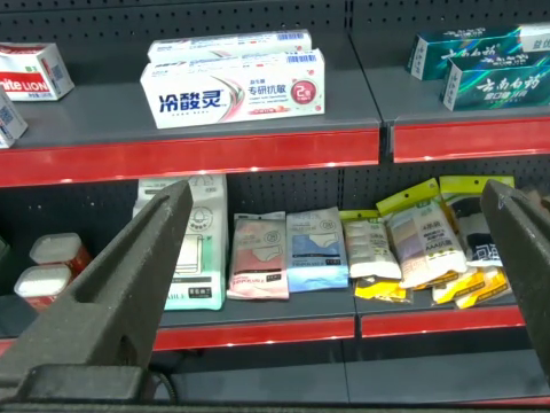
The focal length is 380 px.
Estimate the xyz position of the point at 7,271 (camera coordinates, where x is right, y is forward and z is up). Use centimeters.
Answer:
(-57.9, 87.5, -14.1)

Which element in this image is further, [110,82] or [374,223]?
[374,223]

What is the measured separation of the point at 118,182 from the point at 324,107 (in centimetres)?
56.5

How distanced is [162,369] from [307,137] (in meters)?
0.89

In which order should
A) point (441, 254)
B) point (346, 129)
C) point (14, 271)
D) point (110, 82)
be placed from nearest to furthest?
point (346, 129) < point (110, 82) < point (441, 254) < point (14, 271)

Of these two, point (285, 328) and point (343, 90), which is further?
point (285, 328)

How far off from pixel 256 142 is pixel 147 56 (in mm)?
297

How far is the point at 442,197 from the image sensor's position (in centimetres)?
79.8

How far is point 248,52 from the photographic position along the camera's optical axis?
1.434 ft

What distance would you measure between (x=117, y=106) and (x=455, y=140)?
0.39 m

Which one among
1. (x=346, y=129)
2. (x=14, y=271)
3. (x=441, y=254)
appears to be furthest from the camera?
(x=14, y=271)

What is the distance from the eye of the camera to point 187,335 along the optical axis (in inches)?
28.62

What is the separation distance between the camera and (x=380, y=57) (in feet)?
1.75

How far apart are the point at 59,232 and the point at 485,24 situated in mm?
971

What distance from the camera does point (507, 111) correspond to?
1.300 ft

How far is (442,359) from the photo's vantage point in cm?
102.2

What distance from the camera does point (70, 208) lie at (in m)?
0.88

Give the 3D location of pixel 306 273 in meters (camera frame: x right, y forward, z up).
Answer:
(0.062, 0.727, -0.129)

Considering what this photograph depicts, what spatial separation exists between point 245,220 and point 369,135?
0.48 metres

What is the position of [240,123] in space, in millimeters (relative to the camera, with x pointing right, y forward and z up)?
(-37, 416, 90)

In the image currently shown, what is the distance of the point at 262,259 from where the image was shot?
0.76 metres

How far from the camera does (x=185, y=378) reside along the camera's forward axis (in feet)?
3.42
